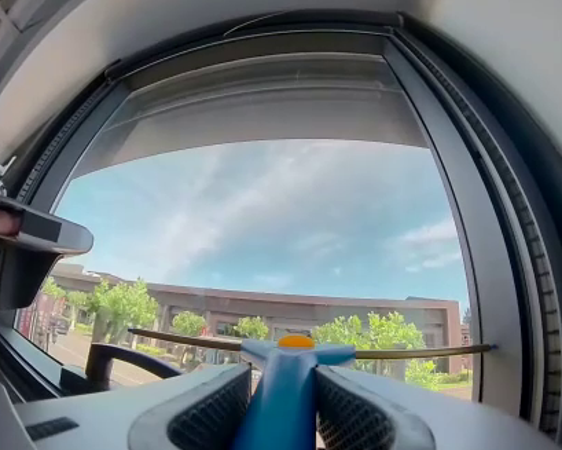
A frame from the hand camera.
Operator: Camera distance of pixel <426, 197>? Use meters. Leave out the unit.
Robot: 0.373
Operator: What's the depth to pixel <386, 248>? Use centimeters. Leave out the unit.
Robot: 34.4
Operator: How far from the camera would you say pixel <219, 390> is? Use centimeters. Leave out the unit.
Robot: 6.1
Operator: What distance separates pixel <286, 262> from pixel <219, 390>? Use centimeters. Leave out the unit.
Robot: 30.6
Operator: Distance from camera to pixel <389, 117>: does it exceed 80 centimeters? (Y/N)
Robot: N
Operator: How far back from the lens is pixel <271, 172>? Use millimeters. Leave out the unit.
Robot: 439
